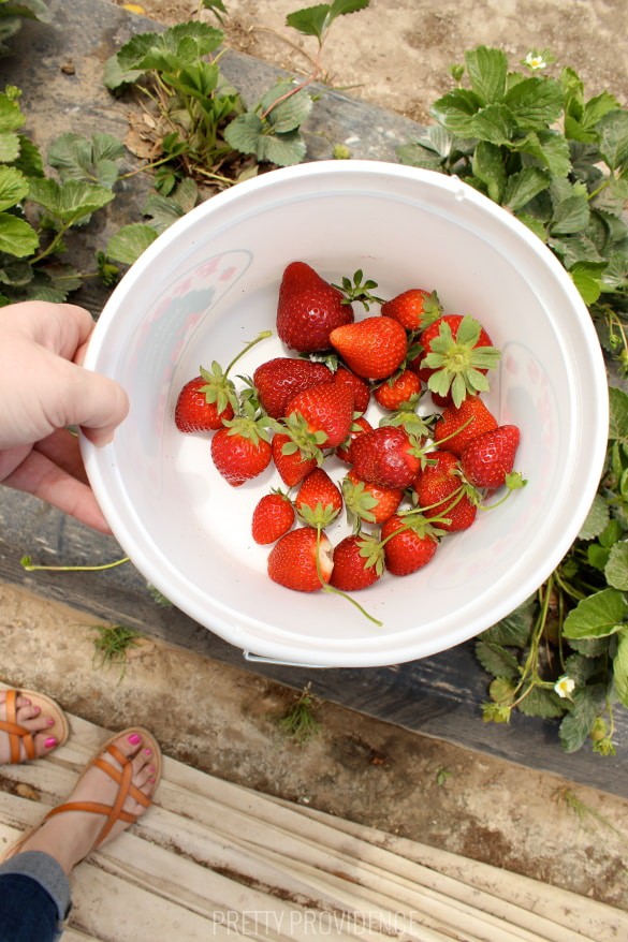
Query: Please report how much more distance separates the camera from point (203, 706) than from the strawberry at pixel (210, 396). Roughly is fine. Spell it out.
Result: Seven inches
Query: In this picture, how far from the camera is point (252, 309)? Roughly is fine. Spell it out.
Result: Twenty-two inches
Query: What depth does the camera see point (298, 721) at? Roughly is fine. Spell it out.
Result: Twenty-seven inches
